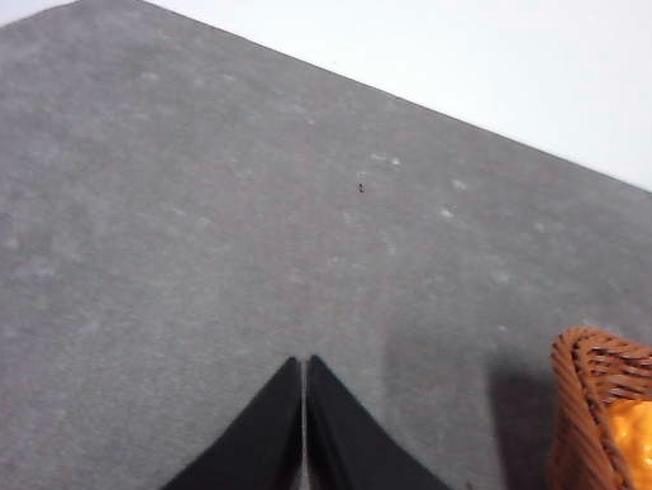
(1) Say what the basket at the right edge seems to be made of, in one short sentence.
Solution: It seems to be made of woven brown wicker or a wicker-like material.
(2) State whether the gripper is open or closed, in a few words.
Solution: It looks closed.
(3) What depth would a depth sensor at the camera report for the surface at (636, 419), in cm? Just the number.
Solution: 26.2
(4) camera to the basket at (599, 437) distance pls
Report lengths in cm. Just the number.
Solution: 22.9
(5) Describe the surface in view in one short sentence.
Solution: It is a mottled grey, flat surface with a white area beyond its far edge.
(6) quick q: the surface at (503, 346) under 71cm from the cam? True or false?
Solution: true
